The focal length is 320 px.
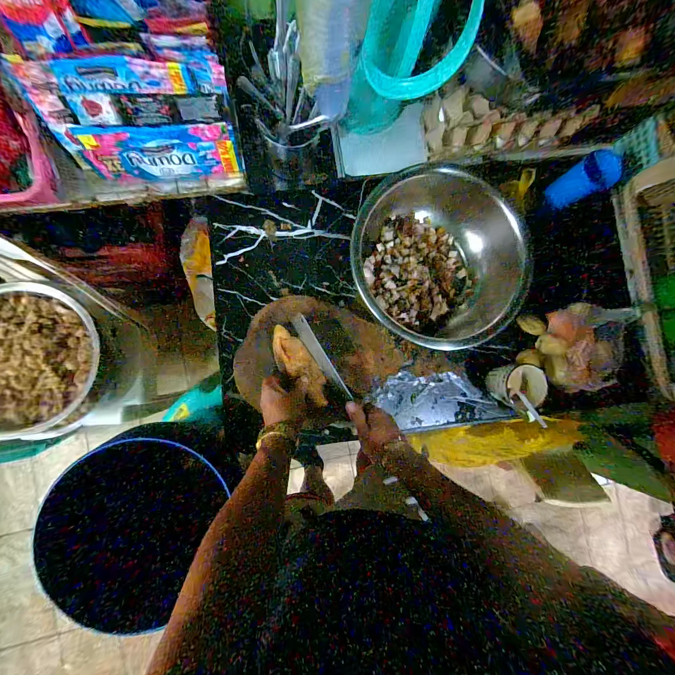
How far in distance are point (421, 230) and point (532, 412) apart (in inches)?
17.48

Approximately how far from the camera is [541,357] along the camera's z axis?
698mm

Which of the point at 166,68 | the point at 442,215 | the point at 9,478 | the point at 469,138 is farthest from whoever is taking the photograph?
the point at 9,478

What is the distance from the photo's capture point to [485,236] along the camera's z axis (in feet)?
2.201

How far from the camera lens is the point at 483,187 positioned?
64.9cm

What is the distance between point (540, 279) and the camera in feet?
2.245

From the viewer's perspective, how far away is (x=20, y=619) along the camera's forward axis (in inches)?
45.18

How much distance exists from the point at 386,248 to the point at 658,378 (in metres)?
0.625

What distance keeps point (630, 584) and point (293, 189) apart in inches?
84.61

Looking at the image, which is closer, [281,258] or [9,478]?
[281,258]

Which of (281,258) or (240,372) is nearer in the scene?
(240,372)

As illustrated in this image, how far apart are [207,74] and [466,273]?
59.5 centimetres

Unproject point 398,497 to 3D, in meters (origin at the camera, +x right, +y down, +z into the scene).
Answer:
(0.088, 0.232, 0.457)

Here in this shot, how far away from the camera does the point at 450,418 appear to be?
0.704 m

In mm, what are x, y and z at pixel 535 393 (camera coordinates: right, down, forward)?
(415, 118, 660)

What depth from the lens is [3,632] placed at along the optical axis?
3.708ft

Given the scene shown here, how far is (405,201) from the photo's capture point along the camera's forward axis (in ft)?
2.240

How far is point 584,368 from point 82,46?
102.2 cm

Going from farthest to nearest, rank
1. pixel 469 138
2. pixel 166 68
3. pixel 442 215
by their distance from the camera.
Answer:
pixel 442 215 → pixel 469 138 → pixel 166 68

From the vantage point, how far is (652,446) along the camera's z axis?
2.372ft

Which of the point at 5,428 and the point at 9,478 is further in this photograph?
the point at 9,478

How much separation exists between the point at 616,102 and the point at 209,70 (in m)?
0.688

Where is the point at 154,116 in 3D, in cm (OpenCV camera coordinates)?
(-29.8, -35.9, 51.2)
